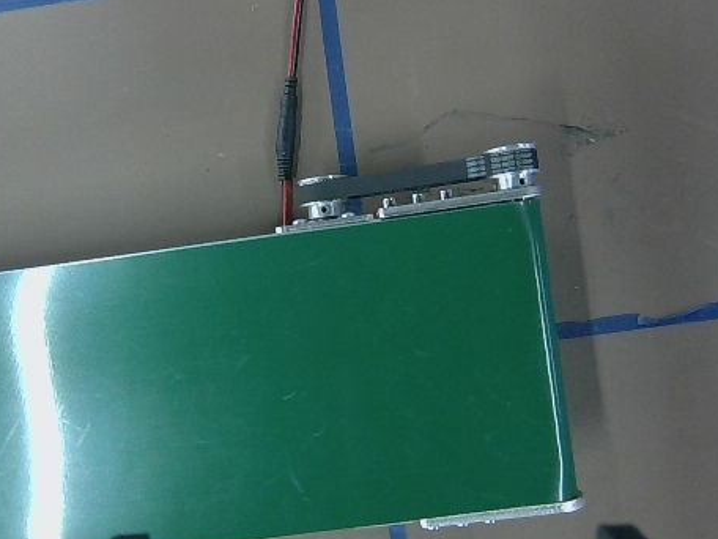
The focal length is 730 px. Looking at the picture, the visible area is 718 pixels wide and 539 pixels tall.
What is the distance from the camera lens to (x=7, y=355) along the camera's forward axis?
0.369 meters

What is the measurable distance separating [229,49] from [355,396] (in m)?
0.216

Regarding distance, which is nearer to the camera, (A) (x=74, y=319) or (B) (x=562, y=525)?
(A) (x=74, y=319)

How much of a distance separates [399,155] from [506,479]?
0.189m

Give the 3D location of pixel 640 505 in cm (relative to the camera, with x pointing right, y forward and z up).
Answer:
(16.5, 43.6, -13.8)

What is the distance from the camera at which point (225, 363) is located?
14.57 inches

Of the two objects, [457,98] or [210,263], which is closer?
[210,263]

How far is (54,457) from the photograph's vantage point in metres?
0.370

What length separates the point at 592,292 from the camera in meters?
0.433

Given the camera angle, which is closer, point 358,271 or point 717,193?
point 358,271

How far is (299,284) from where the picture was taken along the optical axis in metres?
0.369

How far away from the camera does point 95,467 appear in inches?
14.59

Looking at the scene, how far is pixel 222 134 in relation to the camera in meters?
0.428

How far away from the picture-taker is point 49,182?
427 mm

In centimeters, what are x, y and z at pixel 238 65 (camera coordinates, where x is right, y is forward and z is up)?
(-7.1, 42.7, 12.0)

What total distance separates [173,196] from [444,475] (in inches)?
8.68

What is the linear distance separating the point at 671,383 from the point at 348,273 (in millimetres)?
209

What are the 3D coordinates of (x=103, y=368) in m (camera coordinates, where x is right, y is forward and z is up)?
(-0.132, 0.370, -0.051)

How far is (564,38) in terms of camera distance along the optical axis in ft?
1.407

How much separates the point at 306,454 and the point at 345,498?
3.0cm

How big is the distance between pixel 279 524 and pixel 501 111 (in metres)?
0.261
